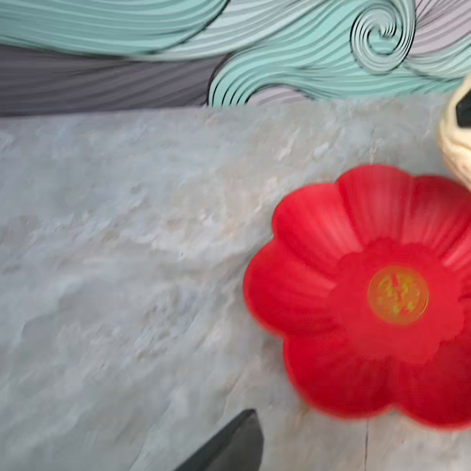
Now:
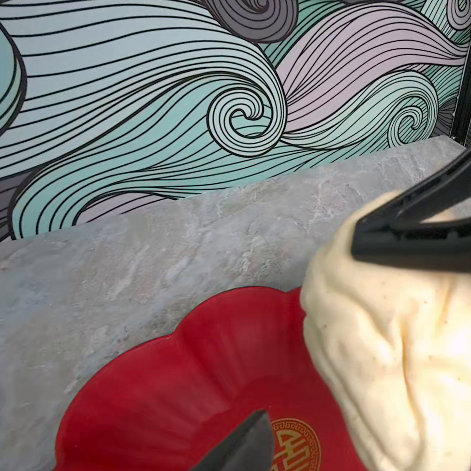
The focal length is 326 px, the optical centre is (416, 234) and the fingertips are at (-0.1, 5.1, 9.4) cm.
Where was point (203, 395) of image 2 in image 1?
[347, 234]
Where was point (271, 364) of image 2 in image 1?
[391, 228]
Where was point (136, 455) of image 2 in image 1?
[309, 256]
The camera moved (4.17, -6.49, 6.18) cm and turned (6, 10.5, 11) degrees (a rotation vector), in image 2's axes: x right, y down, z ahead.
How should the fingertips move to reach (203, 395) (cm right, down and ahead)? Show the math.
In image 1: (347, 234)
Lens distortion: small, but non-square pixels can throw off triangulation
Depth: about 26.1 cm
Right of the camera: about -17.1 cm
Down from the camera: about 12.0 cm
Offset = (right, down, depth) - fingertips = (-17.1, 12.0, 26.1) - (-0.1, 5.1, 9.4) = (-17.0, 6.9, 16.7) cm
If I closed now, would that point be between the fingertips? no
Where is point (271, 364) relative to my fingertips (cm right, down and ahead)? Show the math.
In image 1: (391, 228)
Lens distortion: small, but non-square pixels can throw off triangulation
Depth: about 29.0 cm
Right of the camera: about -12.9 cm
Down from the camera: about 10.8 cm
Offset = (right, down, depth) - fingertips = (-12.9, 10.8, 29.0) - (-0.1, 5.1, 9.4) = (-12.8, 5.7, 19.6) cm
If I closed now, would that point be between the fingertips? no
